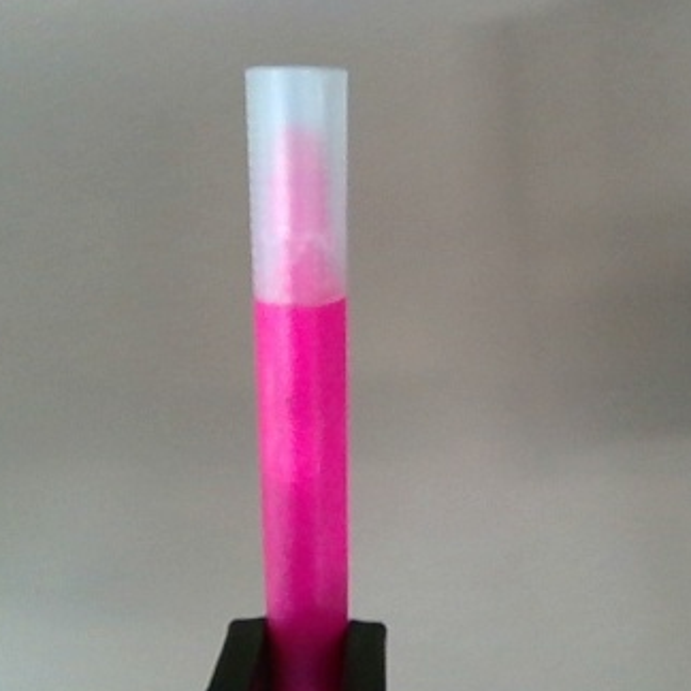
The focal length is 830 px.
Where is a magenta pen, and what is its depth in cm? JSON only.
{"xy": [297, 105], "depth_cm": 12.6}
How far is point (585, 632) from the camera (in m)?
0.29
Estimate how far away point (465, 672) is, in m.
0.32
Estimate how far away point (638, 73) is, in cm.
18.6
